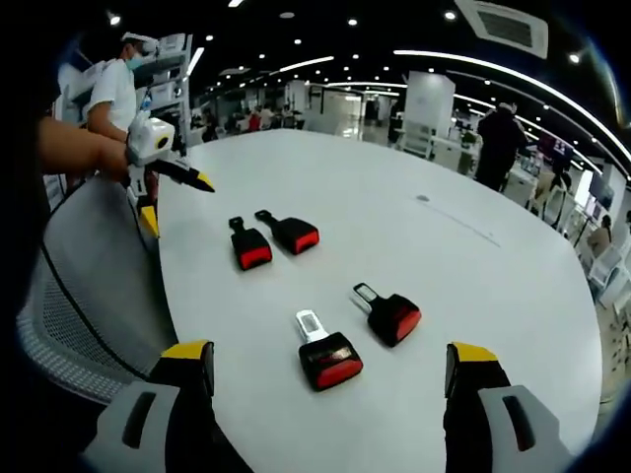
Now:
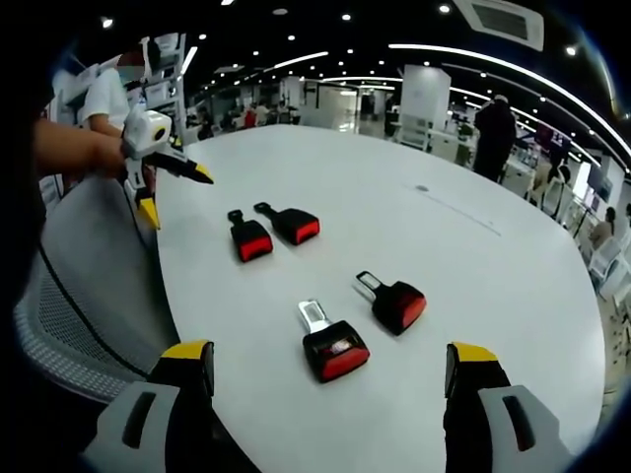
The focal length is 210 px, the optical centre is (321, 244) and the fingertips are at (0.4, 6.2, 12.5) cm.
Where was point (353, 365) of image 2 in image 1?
[347, 375]
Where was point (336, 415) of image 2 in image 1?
[330, 422]
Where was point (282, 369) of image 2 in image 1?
[278, 376]
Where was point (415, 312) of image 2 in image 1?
[410, 325]
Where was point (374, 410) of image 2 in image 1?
[367, 419]
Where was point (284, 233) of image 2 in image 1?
[284, 242]
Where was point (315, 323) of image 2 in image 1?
[311, 334]
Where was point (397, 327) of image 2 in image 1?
[392, 339]
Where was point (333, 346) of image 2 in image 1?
[328, 357]
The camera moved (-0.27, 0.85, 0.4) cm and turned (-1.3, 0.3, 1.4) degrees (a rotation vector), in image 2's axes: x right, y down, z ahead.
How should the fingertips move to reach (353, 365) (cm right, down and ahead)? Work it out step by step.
Match in image 1: (347, 375)
Lens distortion: too large to triangulate
Estimated depth ≈ 16.5 cm
Right of the camera ≈ 2.9 cm
Down from the camera ≈ 10.8 cm
Offset = (right, down, depth) − fingertips = (2.9, 10.8, 16.5) − (0.4, 6.2, 12.5) = (2.5, 4.6, 4.0) cm
Would the fingertips close on that exact spot? no
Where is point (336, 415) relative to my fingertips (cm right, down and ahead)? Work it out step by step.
Match in image 1: (330, 422)
Lens distortion: too large to triangulate
Estimated depth ≈ 14.0 cm
Right of the camera ≈ 1.3 cm
Down from the camera ≈ 15.1 cm
Offset = (right, down, depth) − fingertips = (1.3, 15.1, 14.0) − (0.4, 6.2, 12.5) = (0.9, 8.9, 1.5) cm
Would the fingertips close on that exact spot? no
